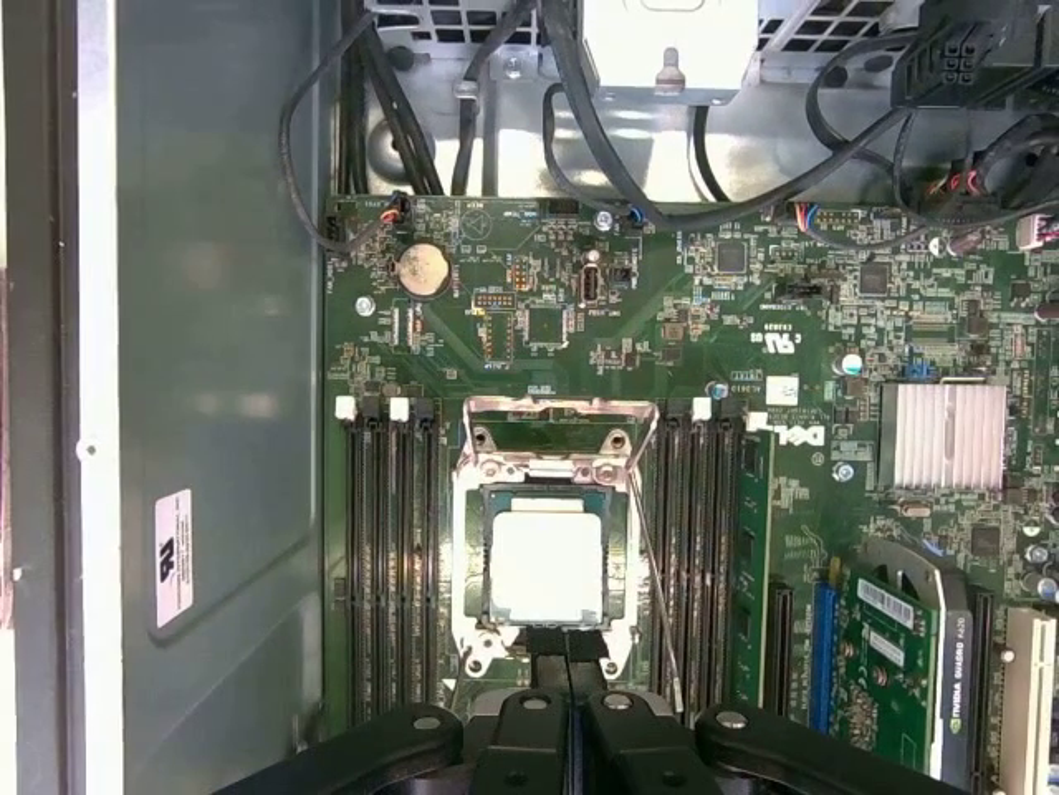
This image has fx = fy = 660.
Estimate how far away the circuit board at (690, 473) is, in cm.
27.4
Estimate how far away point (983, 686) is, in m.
0.274
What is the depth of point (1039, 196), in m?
0.262
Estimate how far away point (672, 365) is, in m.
0.269
